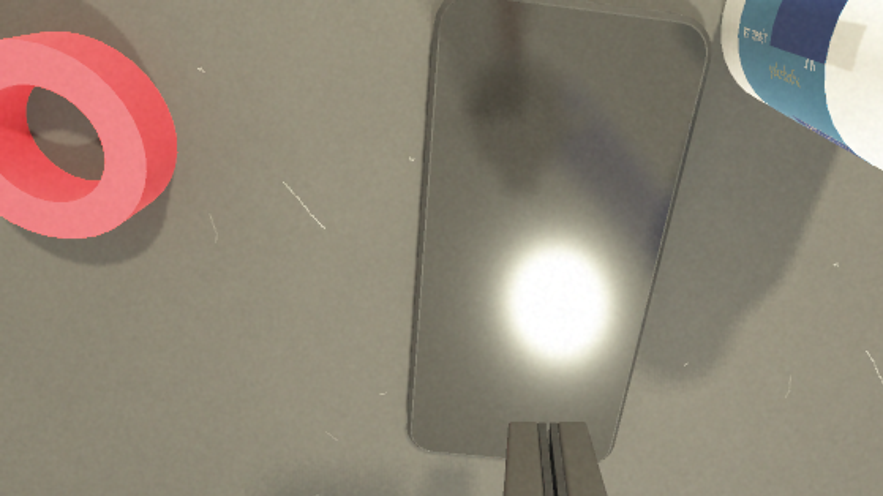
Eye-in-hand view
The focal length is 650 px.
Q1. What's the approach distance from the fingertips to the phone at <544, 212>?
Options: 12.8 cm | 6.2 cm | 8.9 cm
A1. 8.9 cm

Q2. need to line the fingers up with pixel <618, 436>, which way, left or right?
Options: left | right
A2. right

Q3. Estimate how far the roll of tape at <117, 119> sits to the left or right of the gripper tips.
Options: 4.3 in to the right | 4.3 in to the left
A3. 4.3 in to the left

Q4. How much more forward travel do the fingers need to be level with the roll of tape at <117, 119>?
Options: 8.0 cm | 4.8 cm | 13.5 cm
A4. 8.0 cm

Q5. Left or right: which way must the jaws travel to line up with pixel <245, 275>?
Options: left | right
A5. left

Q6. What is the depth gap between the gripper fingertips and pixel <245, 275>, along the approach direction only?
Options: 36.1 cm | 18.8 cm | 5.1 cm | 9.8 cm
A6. 9.8 cm

